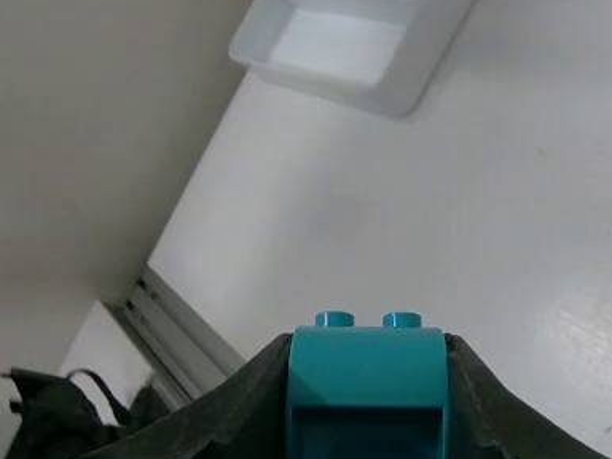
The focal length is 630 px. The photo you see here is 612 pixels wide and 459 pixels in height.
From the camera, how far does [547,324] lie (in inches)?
13.32

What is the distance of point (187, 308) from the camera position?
2.116 feet

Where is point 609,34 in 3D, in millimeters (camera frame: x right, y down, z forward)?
(193, -125, 383)

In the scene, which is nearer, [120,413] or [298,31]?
[120,413]

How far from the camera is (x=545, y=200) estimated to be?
37.1 centimetres

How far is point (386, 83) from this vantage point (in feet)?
1.55

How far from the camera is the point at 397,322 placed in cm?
13.9

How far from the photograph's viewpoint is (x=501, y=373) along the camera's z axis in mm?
348

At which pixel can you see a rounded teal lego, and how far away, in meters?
(365,410), 0.118 meters

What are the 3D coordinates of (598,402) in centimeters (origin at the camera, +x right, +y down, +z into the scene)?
(15.0, 8.9, 29.9)

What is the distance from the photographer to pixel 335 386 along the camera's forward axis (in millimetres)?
119

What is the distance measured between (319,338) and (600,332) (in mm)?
243

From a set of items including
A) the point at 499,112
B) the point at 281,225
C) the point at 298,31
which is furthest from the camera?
the point at 298,31

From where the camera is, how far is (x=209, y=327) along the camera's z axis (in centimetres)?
60.2

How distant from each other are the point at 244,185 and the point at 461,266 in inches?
11.80

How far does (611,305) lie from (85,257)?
613 mm

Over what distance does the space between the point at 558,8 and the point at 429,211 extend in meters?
0.17

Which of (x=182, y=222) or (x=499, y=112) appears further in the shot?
(x=182, y=222)
